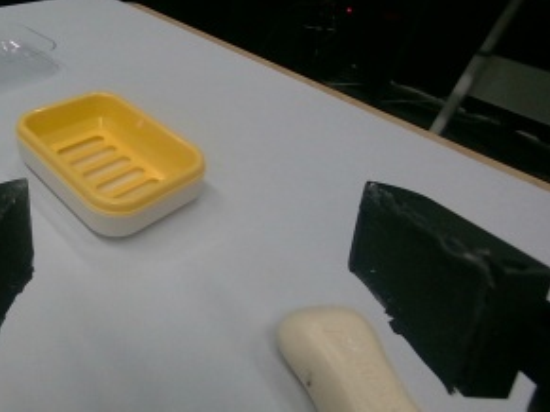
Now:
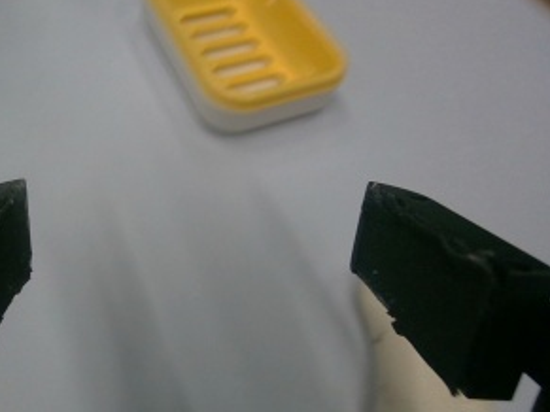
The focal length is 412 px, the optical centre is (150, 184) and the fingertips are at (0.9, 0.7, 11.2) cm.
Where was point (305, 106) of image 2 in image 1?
[183, 198]
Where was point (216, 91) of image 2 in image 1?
[103, 202]
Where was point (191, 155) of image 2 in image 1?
[95, 267]
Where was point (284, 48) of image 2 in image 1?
[152, 157]
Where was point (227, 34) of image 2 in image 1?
[101, 156]
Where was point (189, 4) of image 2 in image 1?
[61, 139]
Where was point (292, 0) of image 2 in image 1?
[147, 118]
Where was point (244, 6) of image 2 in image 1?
[109, 133]
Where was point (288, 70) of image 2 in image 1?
[160, 173]
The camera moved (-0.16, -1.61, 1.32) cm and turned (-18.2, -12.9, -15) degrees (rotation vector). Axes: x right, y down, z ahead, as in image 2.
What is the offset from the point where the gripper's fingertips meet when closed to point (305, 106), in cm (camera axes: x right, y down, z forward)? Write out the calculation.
Match in image 1: (183, 198)
Lens distortion: small
With the camera's turn undone = (183, 198) rotated by (18.2, 12.9, 15) degrees = (295, 84)
Parallax in y = 84 - 106 = -22 px
Pixels from centre = 84 - 184 = -100 px
Depth = (focal length × move down - pixels from centre × move ahead) / parallax = (412 × (-1.61) - (-100) × 1.32) / (-22) = (-663.32 - (-132)) / (-22) = -531.32 / (-22) = 24.2 cm
Right of the camera = (x - centre x) × depth / focal length = (305 - 150) × 24.2 / 412 = 9.1 cm
Down from the camera = (y - centre y) × depth / focal length = (106 - 184) × 24.2 / 412 = -4.6 cm
Offset = (right, down, depth) - fingertips = (9.1, -4.6, 24.2) - (0.9, 0.7, 11.2) = (8.2, -5.3, 13.0) cm
Between the fingers? no
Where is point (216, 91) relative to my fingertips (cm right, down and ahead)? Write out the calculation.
Match in image 1: (103, 202)
Lens distortion: small
With the camera's turn undone = (103, 202) rotated by (18.2, 12.9, 15) degrees = (210, 68)
Parallax in y = 68 - 91 = -23 px
Pixels from centre = 68 - 184 = -116 px
Depth = (focal length × move down - pixels from centre × move ahead) / parallax = (412 × (-1.61) - (-116) × 1.32) / (-23) = (-663.32 - (-153.12)) / (-23) = -510.2 / (-23) = 22.2 cm
Right of the camera = (x - centre x) × depth / focal length = (216 - 150) × 22.2 / 412 = 3.6 cm
Down from the camera = (y - centre y) × depth / focal length = (91 - 184) × 22.2 / 412 = -5.0 cm
Offset = (right, down, depth) - fingertips = (3.6, -5.0, 22.2) - (0.9, 0.7, 11.2) = (2.7, -5.7, 11.0) cm
Between the fingers? no
